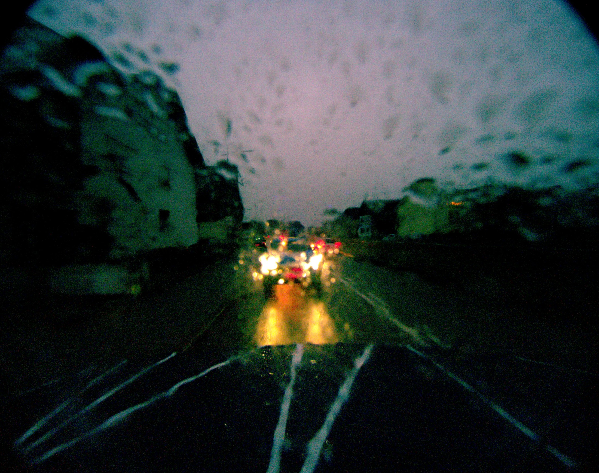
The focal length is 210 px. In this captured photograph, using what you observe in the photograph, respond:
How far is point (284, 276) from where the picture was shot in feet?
19.5

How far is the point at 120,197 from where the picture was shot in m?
8.01

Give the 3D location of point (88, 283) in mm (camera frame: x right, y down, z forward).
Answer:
(-4628, 964, 4591)

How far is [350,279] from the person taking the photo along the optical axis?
796 cm

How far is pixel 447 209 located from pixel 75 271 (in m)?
38.6

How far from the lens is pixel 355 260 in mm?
14449

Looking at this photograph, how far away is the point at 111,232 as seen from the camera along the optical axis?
7.57 metres

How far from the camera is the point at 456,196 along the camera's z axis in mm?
32838

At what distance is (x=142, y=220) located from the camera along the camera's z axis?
1115 cm

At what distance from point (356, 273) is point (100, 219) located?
984cm

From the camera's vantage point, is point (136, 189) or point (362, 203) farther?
point (362, 203)

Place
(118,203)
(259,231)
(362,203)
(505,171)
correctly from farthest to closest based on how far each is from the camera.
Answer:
(362,203)
(259,231)
(505,171)
(118,203)

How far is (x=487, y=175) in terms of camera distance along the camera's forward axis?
2847 centimetres

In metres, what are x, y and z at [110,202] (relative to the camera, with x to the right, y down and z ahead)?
(-6.80, -1.29, 7.52)

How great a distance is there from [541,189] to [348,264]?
27857 millimetres

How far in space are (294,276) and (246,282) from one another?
2635 mm

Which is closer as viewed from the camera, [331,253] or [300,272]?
[300,272]

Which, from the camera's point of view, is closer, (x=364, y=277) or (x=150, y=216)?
(x=364, y=277)

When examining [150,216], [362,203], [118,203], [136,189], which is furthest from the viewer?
[362,203]

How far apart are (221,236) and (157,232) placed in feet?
43.2

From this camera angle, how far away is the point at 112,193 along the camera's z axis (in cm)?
762

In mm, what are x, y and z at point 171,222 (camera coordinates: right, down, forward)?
(-8520, -1059, 13909)

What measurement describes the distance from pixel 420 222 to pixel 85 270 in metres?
40.1
